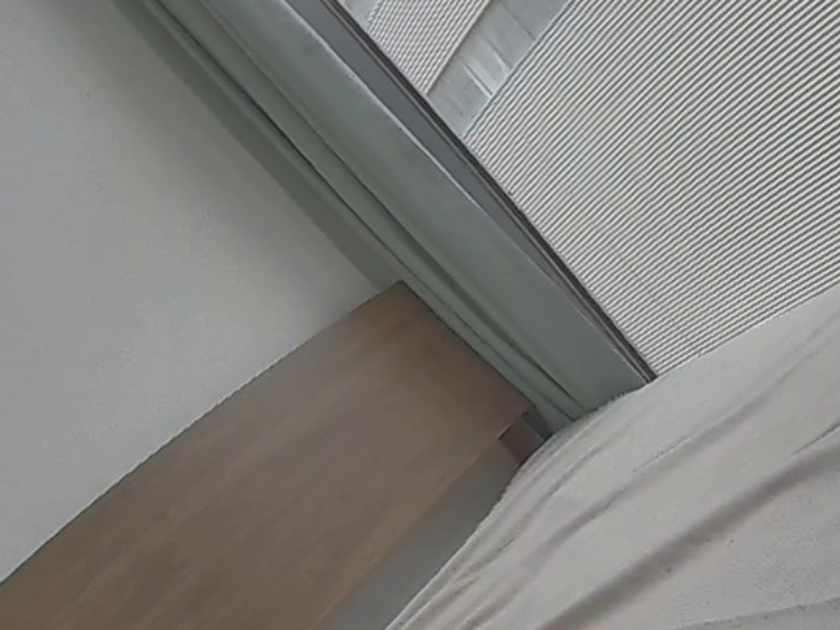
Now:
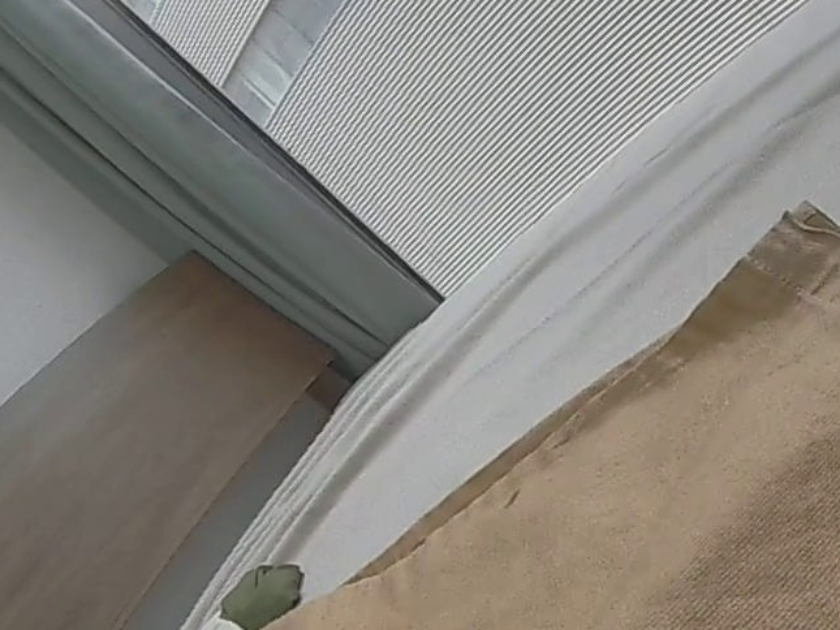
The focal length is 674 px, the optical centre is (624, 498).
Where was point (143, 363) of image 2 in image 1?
[342, 396]
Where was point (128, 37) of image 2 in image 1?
[355, 56]
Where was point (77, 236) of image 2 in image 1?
[290, 250]
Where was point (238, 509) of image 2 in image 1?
[415, 554]
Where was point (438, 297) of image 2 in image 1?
[640, 370]
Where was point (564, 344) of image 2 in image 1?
out of view
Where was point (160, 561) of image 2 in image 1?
[332, 601]
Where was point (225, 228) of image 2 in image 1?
[439, 268]
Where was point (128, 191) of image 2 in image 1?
[345, 215]
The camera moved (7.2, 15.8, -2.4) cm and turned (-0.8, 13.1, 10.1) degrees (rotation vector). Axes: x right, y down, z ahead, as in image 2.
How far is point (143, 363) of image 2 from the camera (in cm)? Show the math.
In image 1: (342, 396)
Lens distortion: too large to triangulate
Depth ≈ 105.6 cm
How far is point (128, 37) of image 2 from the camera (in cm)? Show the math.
In image 1: (355, 56)
Lens distortion: too large to triangulate
Depth ≈ 98.0 cm
